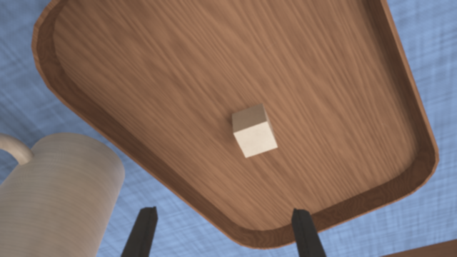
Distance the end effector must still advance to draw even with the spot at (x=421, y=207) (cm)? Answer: around 10.8 centimeters
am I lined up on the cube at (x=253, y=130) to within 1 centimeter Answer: no
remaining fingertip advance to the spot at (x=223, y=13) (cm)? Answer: around 9.6 centimeters
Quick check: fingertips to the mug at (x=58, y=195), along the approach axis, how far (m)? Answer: around 0.041 meters
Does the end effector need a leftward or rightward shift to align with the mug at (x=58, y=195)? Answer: left
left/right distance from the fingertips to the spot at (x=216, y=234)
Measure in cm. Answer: 1.1 centimeters to the left
